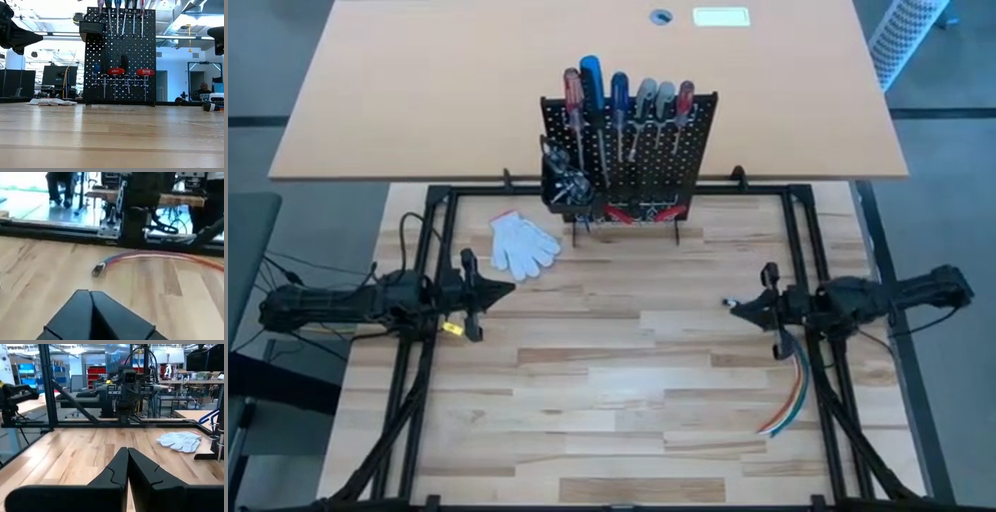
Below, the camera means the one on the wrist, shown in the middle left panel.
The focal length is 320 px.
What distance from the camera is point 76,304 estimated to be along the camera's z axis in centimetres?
9.2

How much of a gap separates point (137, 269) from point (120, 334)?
1.597 ft

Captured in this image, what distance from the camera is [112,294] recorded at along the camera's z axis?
473mm

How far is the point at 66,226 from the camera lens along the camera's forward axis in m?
0.735

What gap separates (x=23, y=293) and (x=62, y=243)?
21.8 centimetres

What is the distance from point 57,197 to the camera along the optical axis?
3.419 m

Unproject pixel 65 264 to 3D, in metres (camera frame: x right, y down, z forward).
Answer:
(-0.083, 0.014, 0.553)

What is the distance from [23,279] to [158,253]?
276 millimetres

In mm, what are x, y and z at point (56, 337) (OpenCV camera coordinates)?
(-13, 18, 70)

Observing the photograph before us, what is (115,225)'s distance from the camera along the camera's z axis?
2.463ft

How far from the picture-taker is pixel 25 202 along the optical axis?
3365 mm

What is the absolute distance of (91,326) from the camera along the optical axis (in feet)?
0.265

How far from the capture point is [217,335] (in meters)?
0.406

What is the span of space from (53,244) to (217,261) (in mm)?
318

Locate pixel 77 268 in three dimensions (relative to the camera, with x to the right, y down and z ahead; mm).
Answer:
(-61, 22, 540)

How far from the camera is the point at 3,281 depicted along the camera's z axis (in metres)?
0.474

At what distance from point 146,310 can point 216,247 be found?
0.309 m
